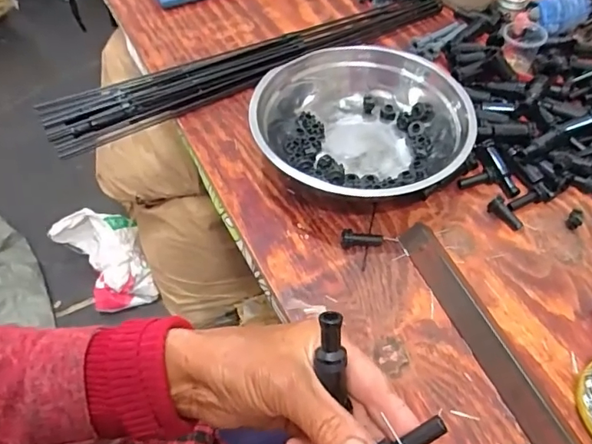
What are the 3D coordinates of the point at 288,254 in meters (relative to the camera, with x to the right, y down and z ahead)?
(-0.007, 0.031, 0.466)

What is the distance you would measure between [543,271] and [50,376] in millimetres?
405

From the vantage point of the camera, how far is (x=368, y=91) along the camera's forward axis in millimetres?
572

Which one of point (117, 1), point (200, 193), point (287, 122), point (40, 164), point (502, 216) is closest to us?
point (502, 216)

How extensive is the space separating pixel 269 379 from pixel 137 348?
85mm

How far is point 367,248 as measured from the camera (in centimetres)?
46.4

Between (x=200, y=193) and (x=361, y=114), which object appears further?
(x=200, y=193)

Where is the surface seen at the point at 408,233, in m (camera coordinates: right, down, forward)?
(0.108, 0.011, 0.467)

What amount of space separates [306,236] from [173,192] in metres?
0.561

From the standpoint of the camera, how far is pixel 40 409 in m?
0.308

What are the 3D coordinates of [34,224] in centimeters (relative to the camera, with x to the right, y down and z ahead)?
(-75.6, 0.8, 149.3)

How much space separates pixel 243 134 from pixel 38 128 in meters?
1.230

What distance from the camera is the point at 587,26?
680mm

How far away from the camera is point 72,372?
306 millimetres

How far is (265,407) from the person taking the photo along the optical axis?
26.8 centimetres

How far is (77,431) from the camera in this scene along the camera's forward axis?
314 mm

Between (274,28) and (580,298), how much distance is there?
0.506 metres

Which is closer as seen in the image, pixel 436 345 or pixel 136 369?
pixel 136 369

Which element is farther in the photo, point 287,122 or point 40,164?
point 40,164

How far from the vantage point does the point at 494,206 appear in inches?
18.85

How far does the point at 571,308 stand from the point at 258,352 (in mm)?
302

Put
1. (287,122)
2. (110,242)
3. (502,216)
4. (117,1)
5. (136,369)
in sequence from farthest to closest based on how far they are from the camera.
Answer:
(110,242), (117,1), (287,122), (502,216), (136,369)

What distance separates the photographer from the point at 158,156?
963 mm
